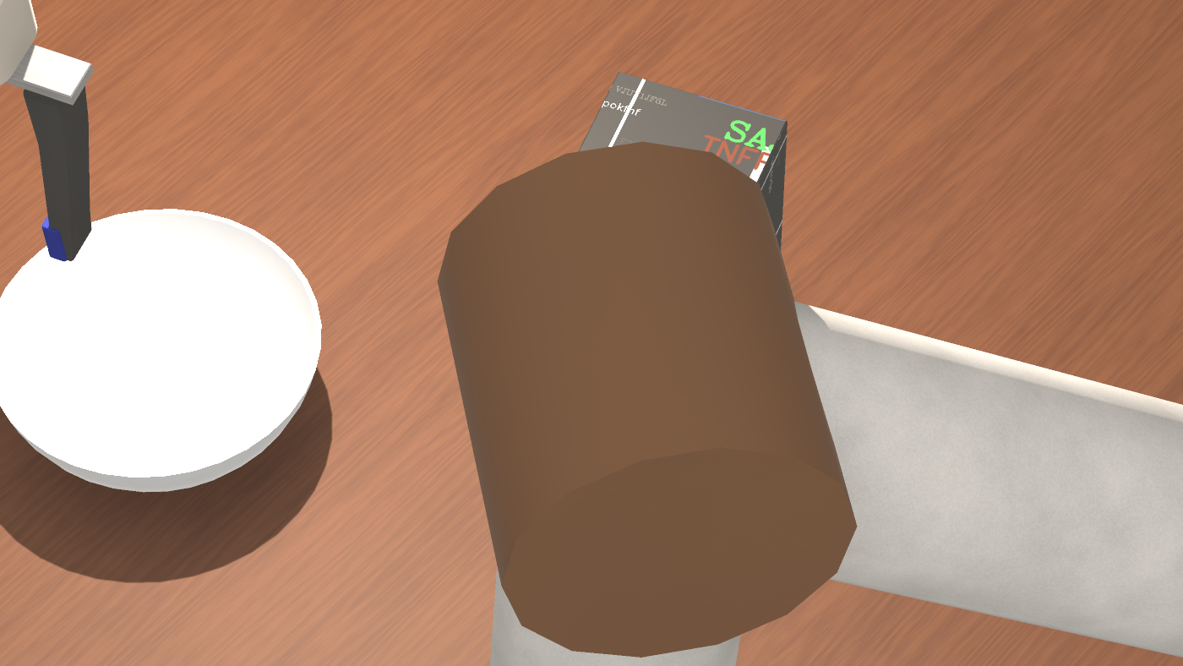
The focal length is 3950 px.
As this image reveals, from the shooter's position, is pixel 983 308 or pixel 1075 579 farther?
pixel 983 308

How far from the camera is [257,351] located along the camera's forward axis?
83.29 inches

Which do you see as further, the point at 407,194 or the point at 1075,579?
the point at 407,194

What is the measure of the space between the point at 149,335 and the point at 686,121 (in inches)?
13.00

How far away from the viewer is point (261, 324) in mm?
2116

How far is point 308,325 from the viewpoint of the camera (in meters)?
2.079

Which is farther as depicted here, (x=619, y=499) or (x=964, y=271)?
(x=964, y=271)

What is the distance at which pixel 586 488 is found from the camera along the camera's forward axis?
109.3cm

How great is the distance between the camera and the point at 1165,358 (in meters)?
2.126

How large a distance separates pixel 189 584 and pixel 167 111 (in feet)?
1.055

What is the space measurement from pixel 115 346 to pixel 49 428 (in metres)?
0.071

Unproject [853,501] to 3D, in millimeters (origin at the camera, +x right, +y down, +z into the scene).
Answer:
(77, 50, 1160)

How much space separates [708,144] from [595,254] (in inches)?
34.45

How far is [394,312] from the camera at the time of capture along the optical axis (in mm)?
2148

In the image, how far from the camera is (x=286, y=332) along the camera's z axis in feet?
6.895

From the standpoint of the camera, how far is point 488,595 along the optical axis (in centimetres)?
203.7

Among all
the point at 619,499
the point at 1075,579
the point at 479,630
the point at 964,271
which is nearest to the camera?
the point at 619,499

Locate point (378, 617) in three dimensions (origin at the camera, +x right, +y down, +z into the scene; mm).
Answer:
(-109, 146, 2030)

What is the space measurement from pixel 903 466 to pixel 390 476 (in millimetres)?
939

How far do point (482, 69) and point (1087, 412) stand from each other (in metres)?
1.073

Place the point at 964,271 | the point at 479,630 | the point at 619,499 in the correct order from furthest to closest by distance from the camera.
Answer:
the point at 964,271 > the point at 479,630 > the point at 619,499

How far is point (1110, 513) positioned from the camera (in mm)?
1209

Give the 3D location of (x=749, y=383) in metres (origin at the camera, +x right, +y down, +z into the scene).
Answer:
(0.045, 0.014, 1.111)
